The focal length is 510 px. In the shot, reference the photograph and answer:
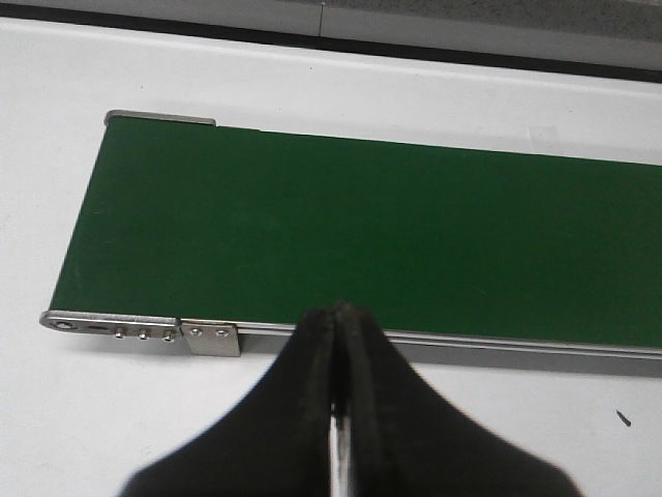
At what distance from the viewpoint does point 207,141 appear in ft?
1.22

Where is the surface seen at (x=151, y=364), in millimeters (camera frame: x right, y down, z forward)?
(-126, 97, 357)

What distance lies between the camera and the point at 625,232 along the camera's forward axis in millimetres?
368

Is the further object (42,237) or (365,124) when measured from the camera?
(365,124)

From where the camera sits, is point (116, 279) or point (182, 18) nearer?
point (116, 279)

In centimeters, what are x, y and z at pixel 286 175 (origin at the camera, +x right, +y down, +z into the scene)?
(-3.3, -3.6, 36.4)

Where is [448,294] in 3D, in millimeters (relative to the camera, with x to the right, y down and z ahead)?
(76, 45, 331)

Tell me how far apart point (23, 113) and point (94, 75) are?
0.07 m

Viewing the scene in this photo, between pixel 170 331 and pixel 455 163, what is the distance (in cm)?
23.4

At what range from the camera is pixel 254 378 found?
0.36m

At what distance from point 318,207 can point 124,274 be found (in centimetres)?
13.2

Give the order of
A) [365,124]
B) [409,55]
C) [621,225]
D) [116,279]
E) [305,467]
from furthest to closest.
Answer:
[409,55] → [365,124] → [621,225] → [116,279] → [305,467]

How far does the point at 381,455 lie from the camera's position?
0.217 ft

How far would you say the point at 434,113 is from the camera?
1.632 feet

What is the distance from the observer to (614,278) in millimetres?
348

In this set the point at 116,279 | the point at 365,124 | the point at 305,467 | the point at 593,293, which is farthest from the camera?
the point at 365,124

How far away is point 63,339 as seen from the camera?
1.179ft

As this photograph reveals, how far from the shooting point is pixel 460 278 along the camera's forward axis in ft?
1.11

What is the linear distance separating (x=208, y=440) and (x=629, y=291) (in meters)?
0.35

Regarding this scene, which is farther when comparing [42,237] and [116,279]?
[42,237]

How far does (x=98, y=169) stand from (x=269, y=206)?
120mm

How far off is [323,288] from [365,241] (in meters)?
0.04

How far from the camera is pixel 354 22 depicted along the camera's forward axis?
500 mm
